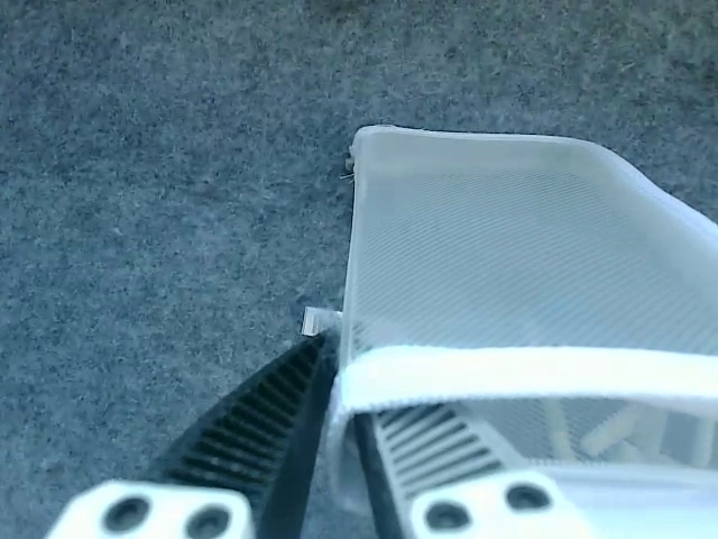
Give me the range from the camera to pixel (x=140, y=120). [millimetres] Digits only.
289
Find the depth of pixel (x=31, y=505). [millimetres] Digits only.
288
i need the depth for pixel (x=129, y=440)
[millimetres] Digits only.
286
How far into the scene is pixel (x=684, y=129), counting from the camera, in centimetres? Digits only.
27.5
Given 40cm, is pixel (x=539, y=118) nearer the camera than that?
yep
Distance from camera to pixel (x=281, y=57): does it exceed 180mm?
yep
